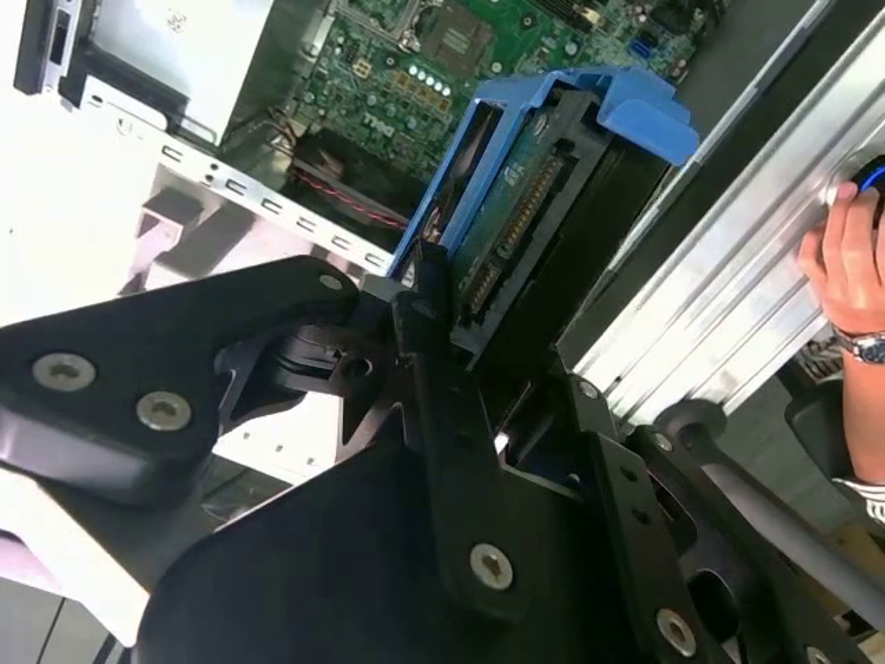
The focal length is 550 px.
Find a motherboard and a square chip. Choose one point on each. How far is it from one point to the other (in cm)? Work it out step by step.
Motherboard: at (394, 76), depth ≈ 42.2 cm
Square chip: at (459, 38), depth ≈ 40.7 cm
Offset across the image ≈ 5.5 cm
Depth offset = 42.2 − 40.7 = 1.5 cm
Total distance = √(offset across the image² + depth offset²) = √(5.5² + 1.5²) = 5.7 cm
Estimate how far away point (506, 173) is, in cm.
13.6
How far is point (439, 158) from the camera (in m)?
0.453
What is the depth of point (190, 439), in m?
0.067
